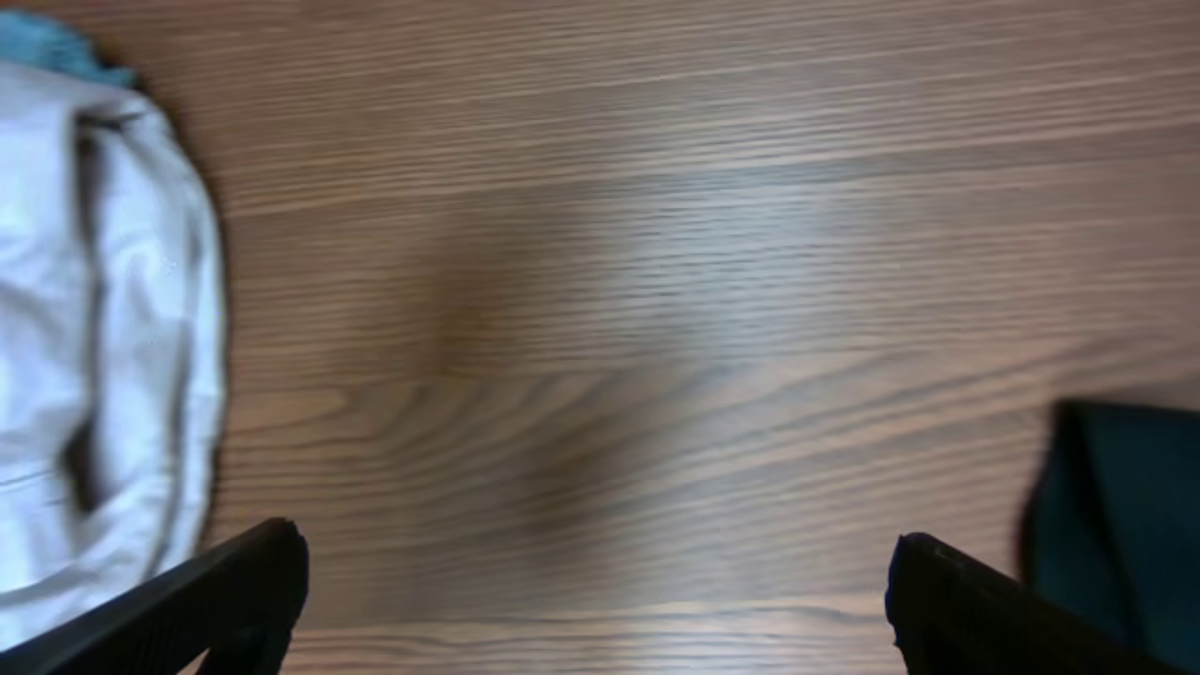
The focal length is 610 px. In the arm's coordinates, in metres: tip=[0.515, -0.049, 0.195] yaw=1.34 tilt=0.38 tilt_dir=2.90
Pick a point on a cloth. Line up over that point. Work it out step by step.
Cloth: pixel (109, 261)
Where the gripper would land: (597, 378)
Error right in the image ≈ -0.207 m
Error up in the image ≈ 0.052 m
Image right, in the arm's axes = (cos(yaw), sin(yaw)) = (cos(1.34), sin(1.34)) = (0.229, 0.973)
Image up, in the arm's axes = (-sin(yaw), cos(yaw)) = (-0.973, 0.229)
Move = error right × image right + error up × image up = -0.207 × (0.229, 0.973) + 0.052 × (-0.973, 0.229) = (-0.098, -0.190) m
New position = tip + move = (0.515, -0.049) + (-0.098, -0.190) = (0.417, -0.239) m
Length of the move = √((-0.098)² + (-0.190)²) = 0.214 m
Lined up already (within 0.02 m)? 0.214 ≥ 0.02, so no
